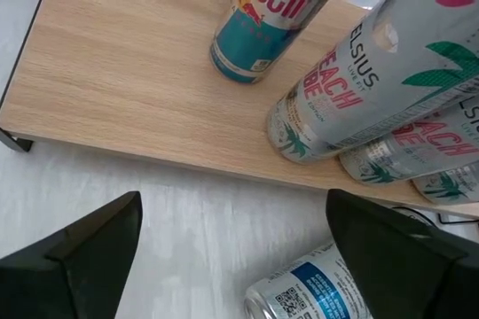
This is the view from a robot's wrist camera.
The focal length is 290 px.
(1) Which way and how far, on each of its three axes, should the hand travel to reach the carried can at [443, 142], in metres?
Solution: From the current fingertip position, the carried can at [443, 142] is reached by moving 0.118 meters right, 0.010 meters up and 0.052 meters forward.
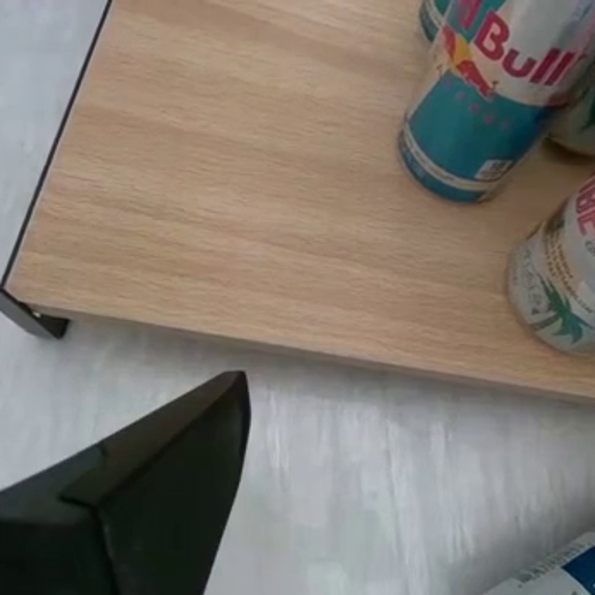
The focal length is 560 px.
(2) Which way and how far, on each of its three axes, should the hand travel to reach the blue-tabbed Red Bull can at [516, 50], in metres?
Solution: From the current fingertip position, the blue-tabbed Red Bull can at [516, 50] is reached by moving 0.030 meters right, 0.069 meters up and 0.077 meters forward.
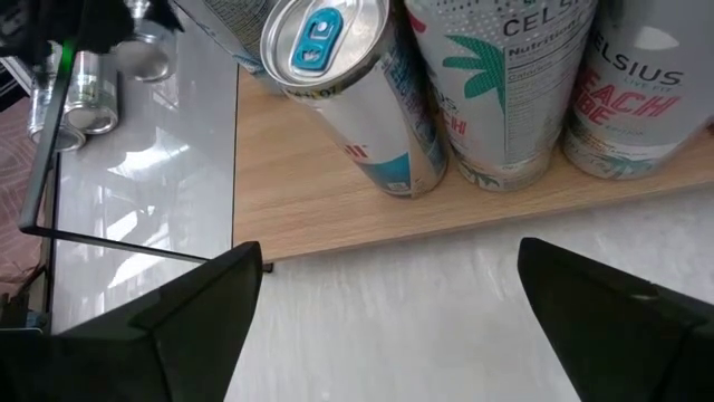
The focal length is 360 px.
(3) Which way and how far, on each of its three axes, should the hand travel to reach the carried can at [643, 107], in metres?
Solution: From the current fingertip position, the carried can at [643, 107] is reached by moving 0.096 meters right, 0.042 meters up and 0.040 meters forward.
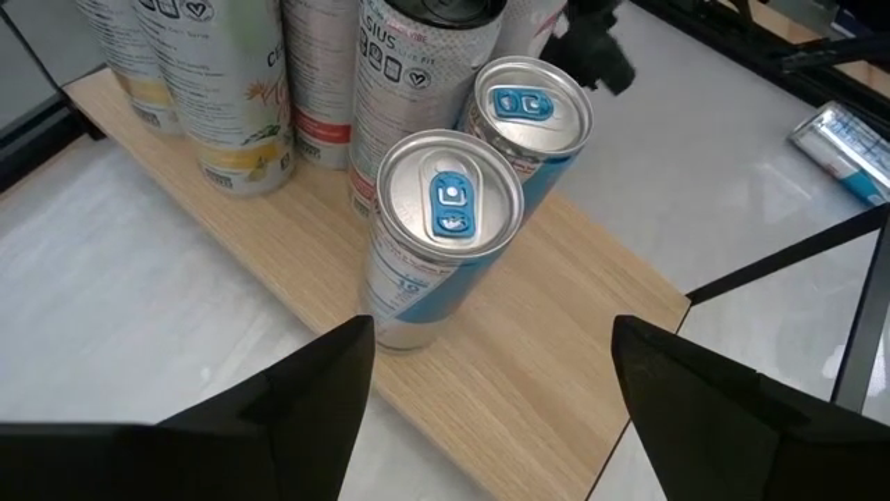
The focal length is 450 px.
(4) Which way and how far, on each of its three axes, should the hand travel to reach the silver can at [427, 41], in metres?
Solution: From the current fingertip position, the silver can at [427, 41] is reached by moving 0.018 meters left, 0.073 meters up and 0.080 meters forward.
